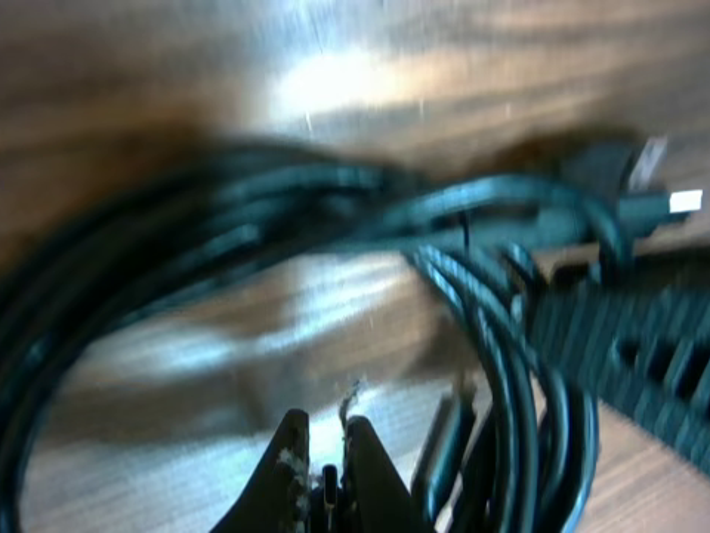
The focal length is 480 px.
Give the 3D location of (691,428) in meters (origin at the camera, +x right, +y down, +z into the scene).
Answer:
(0.056, 0.027, 0.081)

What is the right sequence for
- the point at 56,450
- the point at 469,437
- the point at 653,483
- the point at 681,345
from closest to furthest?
the point at 681,345, the point at 56,450, the point at 469,437, the point at 653,483

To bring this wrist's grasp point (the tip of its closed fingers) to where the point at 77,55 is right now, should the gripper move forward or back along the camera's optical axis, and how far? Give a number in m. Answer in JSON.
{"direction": "back", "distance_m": 0.021}

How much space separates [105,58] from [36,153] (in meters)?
0.02

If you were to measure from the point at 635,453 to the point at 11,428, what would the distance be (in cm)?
21.1

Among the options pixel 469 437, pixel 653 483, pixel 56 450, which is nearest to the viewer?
pixel 56 450

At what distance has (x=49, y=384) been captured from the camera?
0.09 m

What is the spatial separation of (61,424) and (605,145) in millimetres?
141

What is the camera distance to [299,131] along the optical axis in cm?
9.2

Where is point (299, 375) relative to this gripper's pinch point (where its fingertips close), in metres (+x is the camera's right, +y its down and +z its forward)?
(-0.009, -0.008, 0.021)

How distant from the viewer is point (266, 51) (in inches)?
3.32

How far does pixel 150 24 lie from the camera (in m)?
0.08

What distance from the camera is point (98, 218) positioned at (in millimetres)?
84

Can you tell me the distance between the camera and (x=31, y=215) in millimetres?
81

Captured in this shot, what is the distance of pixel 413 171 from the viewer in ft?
0.34

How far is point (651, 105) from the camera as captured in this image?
12.2 cm

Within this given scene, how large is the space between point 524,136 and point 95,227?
0.304 feet

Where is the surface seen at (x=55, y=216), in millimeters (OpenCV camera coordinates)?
(-53, -9, 83)

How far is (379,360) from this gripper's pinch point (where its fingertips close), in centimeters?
3.2

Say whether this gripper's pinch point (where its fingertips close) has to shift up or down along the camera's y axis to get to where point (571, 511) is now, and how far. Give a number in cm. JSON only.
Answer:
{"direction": "down", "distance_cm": 2.5}

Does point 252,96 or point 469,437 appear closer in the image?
point 252,96

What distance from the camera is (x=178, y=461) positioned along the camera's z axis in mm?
114

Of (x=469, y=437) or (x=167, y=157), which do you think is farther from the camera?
(x=469, y=437)

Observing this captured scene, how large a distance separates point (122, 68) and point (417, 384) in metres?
0.10

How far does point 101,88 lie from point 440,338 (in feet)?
0.31

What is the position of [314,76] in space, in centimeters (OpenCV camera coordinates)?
(-0.8, -3.5, 8.9)
